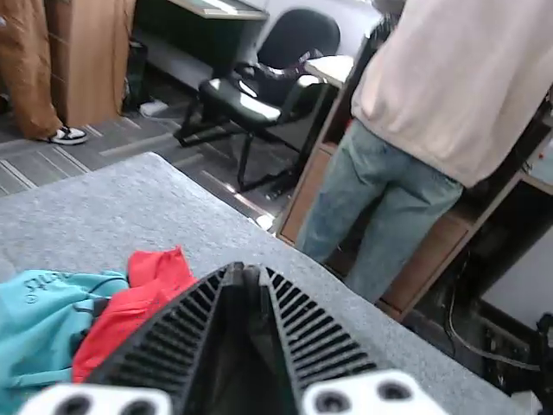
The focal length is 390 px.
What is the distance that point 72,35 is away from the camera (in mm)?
1708

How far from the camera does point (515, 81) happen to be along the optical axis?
2.547 feet

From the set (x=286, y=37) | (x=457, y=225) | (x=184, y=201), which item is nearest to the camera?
(x=184, y=201)

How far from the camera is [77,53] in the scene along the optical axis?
1.779 meters

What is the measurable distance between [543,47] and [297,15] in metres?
1.504

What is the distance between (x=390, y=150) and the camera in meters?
0.908

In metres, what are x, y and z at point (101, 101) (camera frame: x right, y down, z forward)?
(-0.864, -0.530, 2.049)

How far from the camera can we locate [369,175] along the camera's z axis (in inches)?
37.84

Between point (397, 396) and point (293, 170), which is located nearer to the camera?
point (397, 396)

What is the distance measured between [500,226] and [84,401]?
1894mm

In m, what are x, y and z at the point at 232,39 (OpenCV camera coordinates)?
(-0.199, -0.937, 2.246)

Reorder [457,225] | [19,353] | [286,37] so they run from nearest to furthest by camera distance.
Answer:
[19,353], [457,225], [286,37]

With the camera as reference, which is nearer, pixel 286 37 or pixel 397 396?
pixel 397 396

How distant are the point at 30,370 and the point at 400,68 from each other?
0.817 m

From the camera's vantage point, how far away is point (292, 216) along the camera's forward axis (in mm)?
1443

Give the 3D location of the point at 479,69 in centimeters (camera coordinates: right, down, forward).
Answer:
(41.1, -26.0, 76.6)

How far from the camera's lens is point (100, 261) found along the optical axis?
18.00 inches

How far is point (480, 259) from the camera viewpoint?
1813 millimetres

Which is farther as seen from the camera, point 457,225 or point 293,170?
point 293,170

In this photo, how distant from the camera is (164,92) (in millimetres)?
2498

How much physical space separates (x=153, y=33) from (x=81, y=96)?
2.382 feet

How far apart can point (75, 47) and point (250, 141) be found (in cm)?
87.6

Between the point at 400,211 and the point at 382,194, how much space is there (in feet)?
0.229
